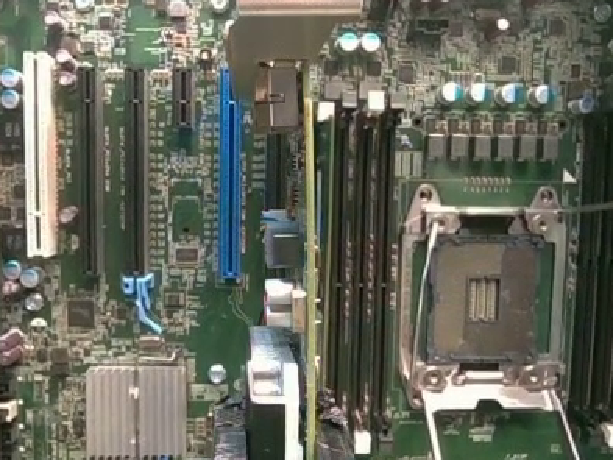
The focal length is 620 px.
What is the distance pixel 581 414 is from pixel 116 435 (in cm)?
21.3

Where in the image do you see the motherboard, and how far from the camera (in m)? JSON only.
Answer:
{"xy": [141, 325], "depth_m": 0.272}

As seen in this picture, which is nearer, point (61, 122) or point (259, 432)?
point (259, 432)

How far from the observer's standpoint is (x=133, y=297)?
0.884 ft

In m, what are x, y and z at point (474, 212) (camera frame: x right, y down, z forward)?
(0.073, -0.007, 0.279)

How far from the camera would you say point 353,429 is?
0.908 ft

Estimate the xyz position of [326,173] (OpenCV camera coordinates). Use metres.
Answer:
(0.008, -0.024, 0.268)

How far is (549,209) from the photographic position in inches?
11.31

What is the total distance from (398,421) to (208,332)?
98mm

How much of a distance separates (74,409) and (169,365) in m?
0.05

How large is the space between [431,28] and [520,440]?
0.636 ft

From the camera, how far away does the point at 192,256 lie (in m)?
0.27

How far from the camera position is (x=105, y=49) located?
261 millimetres

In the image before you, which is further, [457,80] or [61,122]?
[457,80]

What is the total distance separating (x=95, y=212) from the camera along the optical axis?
25.9 centimetres

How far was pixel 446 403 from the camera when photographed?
0.917ft

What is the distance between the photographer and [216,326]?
0.905 ft

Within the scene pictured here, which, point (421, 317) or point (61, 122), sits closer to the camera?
point (61, 122)

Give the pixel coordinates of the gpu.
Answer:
(278, 371)
